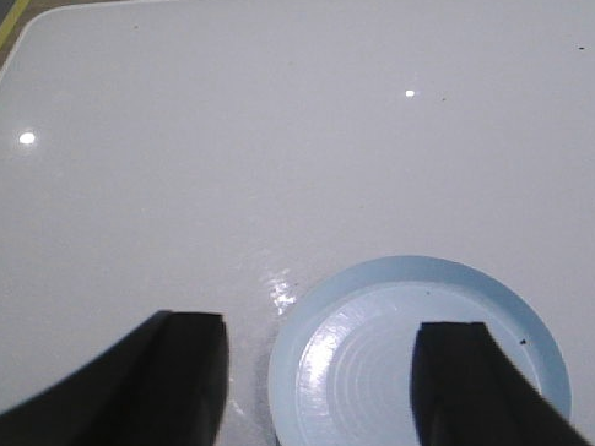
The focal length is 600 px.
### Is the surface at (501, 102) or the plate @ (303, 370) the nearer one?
The plate @ (303, 370).

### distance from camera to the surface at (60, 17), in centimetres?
~73.6 centimetres.

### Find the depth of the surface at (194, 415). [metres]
~0.092 metres.

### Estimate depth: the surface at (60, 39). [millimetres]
~703 millimetres.

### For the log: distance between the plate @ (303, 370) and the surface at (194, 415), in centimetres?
~31.5 centimetres.

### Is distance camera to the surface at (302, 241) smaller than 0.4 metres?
No.

